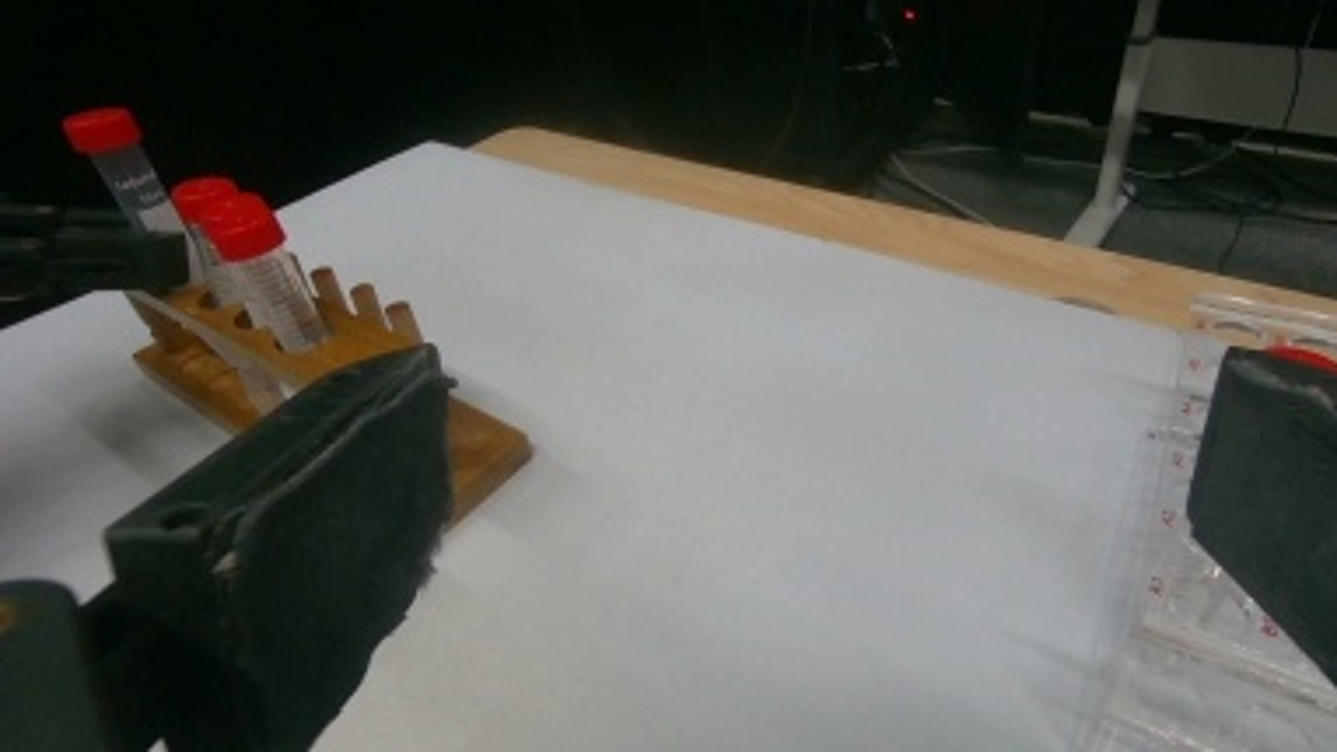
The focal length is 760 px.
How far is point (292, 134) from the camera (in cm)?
121.6
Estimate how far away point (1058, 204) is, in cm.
176.3
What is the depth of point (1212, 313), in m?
0.272
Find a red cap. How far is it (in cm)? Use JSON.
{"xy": [239, 222], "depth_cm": 25.2}
